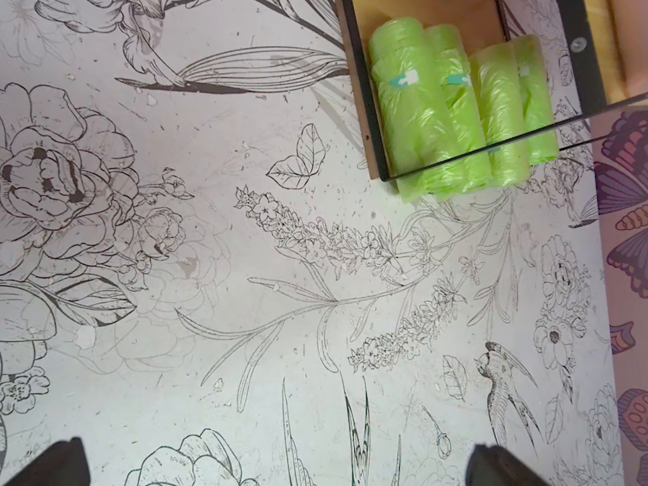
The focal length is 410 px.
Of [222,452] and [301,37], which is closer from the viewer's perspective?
[222,452]

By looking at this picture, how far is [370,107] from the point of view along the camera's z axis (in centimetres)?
36.6

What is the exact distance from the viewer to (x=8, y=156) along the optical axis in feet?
0.66

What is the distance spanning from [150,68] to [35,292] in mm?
149

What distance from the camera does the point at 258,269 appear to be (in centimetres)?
29.2

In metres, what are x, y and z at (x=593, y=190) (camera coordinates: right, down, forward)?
(0.418, -0.078, 0.690)

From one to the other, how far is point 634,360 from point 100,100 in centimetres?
78.7

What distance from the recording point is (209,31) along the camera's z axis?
0.949 ft

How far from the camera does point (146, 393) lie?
23.4 centimetres

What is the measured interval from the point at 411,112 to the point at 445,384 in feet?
0.79

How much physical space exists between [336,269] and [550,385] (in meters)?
0.36

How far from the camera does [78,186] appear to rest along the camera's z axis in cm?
22.3

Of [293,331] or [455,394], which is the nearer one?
[293,331]

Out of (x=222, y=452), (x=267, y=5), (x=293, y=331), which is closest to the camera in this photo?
(x=222, y=452)

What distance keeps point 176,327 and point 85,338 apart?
52 mm

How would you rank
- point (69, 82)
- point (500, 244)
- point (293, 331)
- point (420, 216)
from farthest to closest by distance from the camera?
1. point (500, 244)
2. point (420, 216)
3. point (293, 331)
4. point (69, 82)

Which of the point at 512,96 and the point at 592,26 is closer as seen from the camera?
the point at 592,26

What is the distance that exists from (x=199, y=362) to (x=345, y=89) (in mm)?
253

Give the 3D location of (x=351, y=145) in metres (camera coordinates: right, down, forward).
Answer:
(0.022, -0.082, 0.366)

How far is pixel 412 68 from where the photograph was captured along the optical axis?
1.113 feet

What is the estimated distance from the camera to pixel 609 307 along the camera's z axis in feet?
2.33

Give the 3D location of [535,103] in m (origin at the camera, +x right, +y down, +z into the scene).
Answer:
(0.233, -0.147, 0.483)

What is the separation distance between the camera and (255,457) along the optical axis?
274 millimetres
